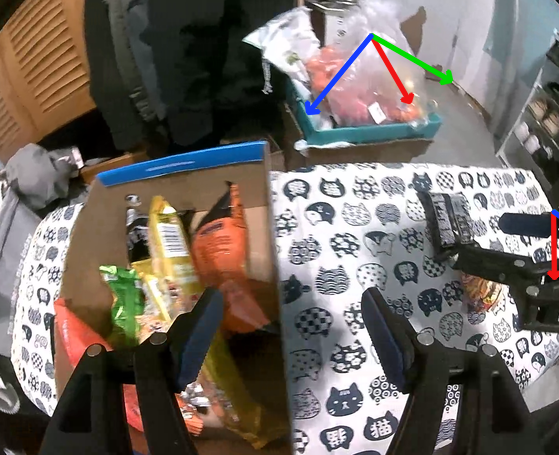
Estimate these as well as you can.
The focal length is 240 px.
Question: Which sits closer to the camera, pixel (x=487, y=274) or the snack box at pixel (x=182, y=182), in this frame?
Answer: pixel (x=487, y=274)

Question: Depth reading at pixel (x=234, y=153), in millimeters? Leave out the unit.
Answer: 239

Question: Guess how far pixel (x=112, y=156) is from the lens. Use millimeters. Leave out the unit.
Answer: 679

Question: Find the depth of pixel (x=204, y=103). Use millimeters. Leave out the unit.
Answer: 452

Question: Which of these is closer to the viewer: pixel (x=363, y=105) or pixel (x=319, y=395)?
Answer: pixel (x=319, y=395)

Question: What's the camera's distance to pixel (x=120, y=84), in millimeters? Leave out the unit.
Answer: 372

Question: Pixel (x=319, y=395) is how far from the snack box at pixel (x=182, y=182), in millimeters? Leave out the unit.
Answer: 281

